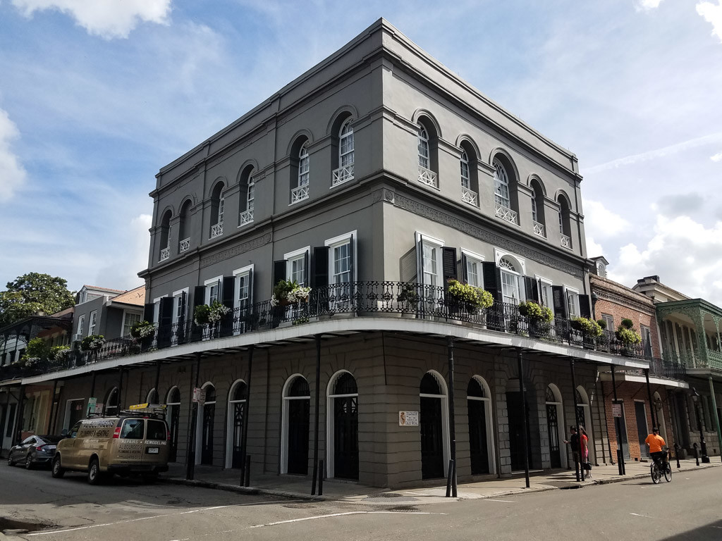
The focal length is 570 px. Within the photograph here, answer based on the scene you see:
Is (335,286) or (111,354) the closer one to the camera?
(335,286)

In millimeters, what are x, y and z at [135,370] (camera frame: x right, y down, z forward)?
(-9132, 4032, 22922)

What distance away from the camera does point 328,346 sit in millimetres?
14992

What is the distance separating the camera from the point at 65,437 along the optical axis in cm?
1667

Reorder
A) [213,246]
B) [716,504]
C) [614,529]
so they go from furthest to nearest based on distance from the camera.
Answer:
[213,246] > [716,504] > [614,529]

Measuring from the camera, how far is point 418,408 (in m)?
14.0

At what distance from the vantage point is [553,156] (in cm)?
2255

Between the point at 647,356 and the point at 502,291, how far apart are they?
8.97m

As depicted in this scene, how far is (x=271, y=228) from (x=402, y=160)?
5.08 metres

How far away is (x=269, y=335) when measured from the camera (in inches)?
567

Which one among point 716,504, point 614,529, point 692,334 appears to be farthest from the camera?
point 692,334

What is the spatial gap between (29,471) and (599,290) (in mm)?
22026

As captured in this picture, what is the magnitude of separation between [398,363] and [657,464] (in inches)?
295

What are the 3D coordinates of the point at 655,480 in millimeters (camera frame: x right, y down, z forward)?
(7610, 5441, 14664)

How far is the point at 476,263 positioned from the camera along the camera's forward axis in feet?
56.4

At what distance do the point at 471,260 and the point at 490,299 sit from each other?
2277 mm

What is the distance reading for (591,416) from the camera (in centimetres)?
2008

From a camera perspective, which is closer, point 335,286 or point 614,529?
point 614,529

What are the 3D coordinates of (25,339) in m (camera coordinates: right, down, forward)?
(-20.08, 4.12, 33.97)

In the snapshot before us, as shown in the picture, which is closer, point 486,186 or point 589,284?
point 486,186

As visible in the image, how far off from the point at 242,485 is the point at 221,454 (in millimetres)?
4684

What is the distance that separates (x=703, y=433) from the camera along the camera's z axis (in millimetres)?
26578

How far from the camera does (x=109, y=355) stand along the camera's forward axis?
73.1 feet
